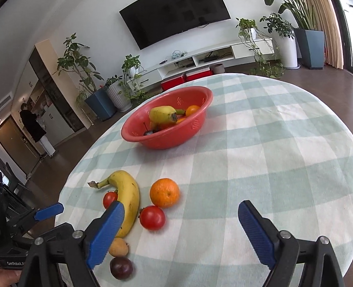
Input: Please report the distance between the lens and the small yellow fruit located at (119, 247).
1: 14.8 cm
2: 27.3 cm
3: 8.1 cm
Output: 1
Input: What's the depth to the banana located at (129, 199)?
1: 10.8 cm
2: 19.8 cm
Output: 2
Input: Identify the one closer to the camera: the round table located at (282, 161) or the red bowl located at (195, 125).
1: the round table
2: the red bowl
Output: 1
Input: the depth at the tomato located at (153, 217)?
1: 22.6 cm
2: 16.1 cm
Output: 2
Input: the depth at the dark plum located at (121, 267)?
1: 12.4 cm
2: 6.2 cm
3: 3.1 cm
Output: 1
Input: Is the camera more than 100 cm away from point (165, 53)?
1: No
2: Yes
Output: 2
